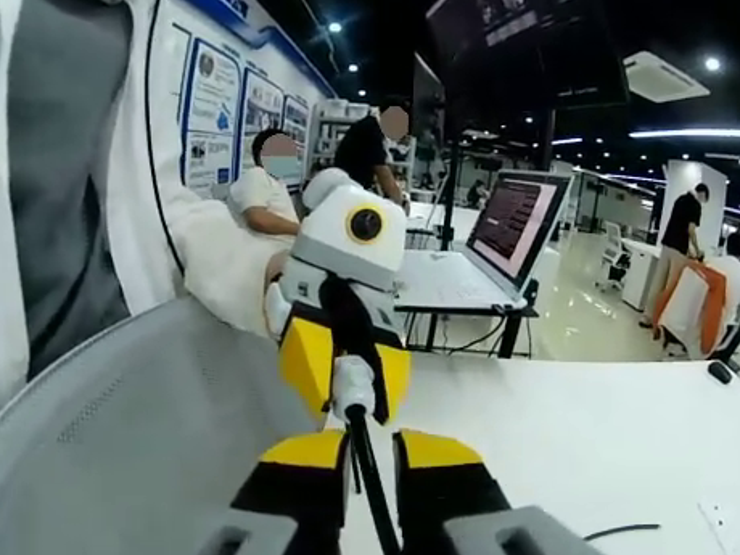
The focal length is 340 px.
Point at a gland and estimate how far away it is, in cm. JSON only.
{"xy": [354, 386], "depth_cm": 14.8}
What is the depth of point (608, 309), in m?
2.964
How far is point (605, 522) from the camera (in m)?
0.270
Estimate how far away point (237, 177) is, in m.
2.407
